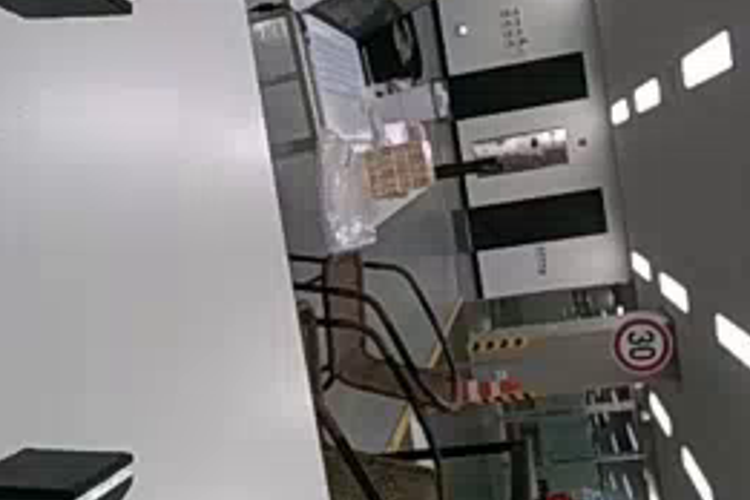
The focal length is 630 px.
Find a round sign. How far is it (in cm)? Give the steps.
Position in the image: (645, 337)
Opposite edges: (643, 314), (643, 375)
Span in pixels = 375 - 314 = 61 px
Real span ≈ 46.6 cm
Distance = focal length × real span / span in pixels = 630 × 46.6 / 61 = 481.3 cm
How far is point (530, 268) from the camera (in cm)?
966.1
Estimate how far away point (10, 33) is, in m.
0.344
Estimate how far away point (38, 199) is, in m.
0.343
